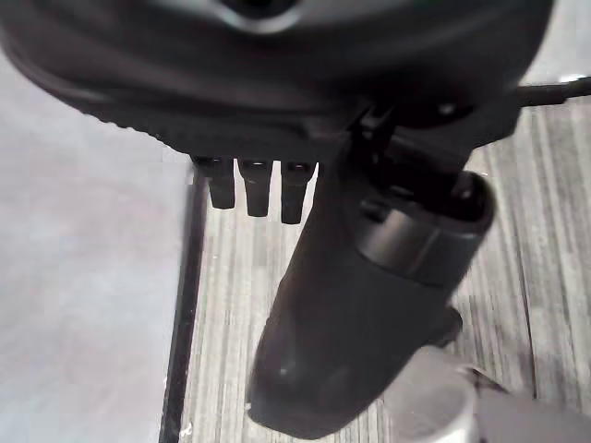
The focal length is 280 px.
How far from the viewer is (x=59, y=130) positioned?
0.420 metres

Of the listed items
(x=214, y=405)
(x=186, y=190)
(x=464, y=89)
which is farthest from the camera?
(x=186, y=190)

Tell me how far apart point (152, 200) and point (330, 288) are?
625 mm

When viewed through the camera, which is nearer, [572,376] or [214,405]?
[572,376]

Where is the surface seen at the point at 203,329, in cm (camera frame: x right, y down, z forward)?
(-21.5, 23.0, 64.4)

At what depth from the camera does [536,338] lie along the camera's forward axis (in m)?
0.492

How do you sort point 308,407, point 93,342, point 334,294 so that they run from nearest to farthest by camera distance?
point 334,294, point 308,407, point 93,342

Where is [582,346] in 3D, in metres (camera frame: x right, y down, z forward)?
(0.492, 0.200, 0.472)

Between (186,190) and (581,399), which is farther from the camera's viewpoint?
(186,190)

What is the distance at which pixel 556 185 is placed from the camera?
54.5 cm

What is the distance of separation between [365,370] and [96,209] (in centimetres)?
53.5

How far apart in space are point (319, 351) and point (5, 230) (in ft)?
1.506

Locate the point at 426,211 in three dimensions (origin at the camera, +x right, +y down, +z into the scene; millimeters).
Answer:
(27, -4, 58)

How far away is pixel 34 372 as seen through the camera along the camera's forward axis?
366 millimetres

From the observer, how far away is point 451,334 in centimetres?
50.3

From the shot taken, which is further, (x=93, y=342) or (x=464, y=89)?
(x=93, y=342)

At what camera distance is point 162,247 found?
0.621 metres

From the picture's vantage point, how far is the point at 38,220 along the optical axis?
38.4cm

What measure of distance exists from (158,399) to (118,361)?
0.150 metres

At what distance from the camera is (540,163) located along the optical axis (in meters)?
0.562

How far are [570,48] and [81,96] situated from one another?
0.777 meters

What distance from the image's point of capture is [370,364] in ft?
0.270

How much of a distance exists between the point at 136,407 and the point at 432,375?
1.773 feet
